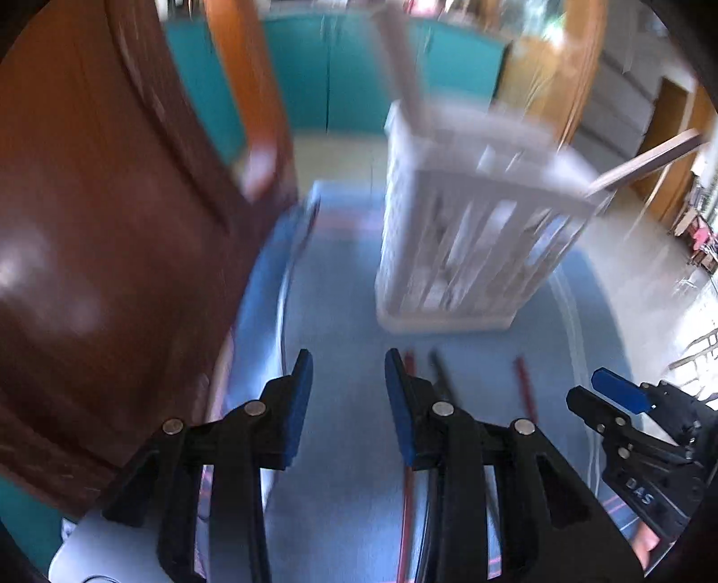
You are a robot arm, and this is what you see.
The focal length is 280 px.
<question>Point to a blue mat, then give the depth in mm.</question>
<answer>(341, 323), 241 mm</answer>
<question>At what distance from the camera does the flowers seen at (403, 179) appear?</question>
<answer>flowers not found</answer>
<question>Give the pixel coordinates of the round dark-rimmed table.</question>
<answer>no round dark-rimmed table in view</answer>
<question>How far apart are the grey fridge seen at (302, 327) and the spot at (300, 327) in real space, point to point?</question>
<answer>not in this picture</answer>
